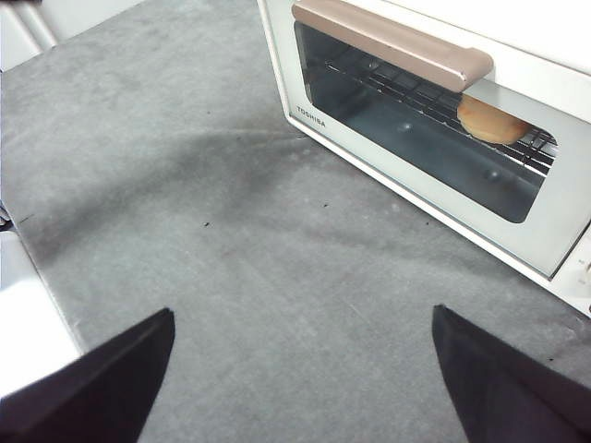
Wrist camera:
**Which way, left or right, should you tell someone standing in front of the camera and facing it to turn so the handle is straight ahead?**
left

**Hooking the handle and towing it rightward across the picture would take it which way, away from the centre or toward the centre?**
away from the centre

